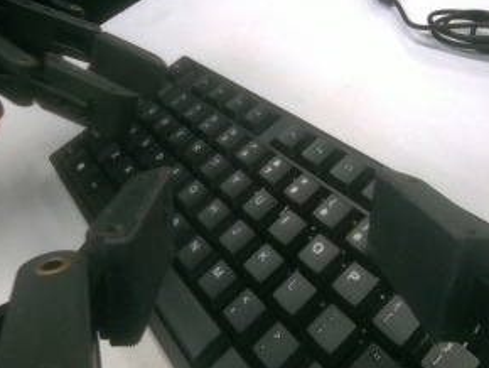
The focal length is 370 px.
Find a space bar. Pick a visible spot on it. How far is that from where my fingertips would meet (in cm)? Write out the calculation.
Where the fingertips would meet: pixel (267, 190), depth ≈ 11.2 cm
Space bar: pixel (201, 340), depth ≈ 14.6 cm
Forward = object depth - fingertip depth = 14.6 - 11.2 = 3.4 cm
Right of the fingertips ≈ -2.4 cm
Down from the fingertips ≈ 6.2 cm
Straight-line distance = √(forward² + right² + down²) = √(3.4² + (-2.4)² + 6.2²) = 7.5 cm
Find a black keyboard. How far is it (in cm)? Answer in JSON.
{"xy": [277, 299], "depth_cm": 14.6}
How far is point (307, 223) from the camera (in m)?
0.167
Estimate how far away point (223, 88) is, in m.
0.242
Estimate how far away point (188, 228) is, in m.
0.181
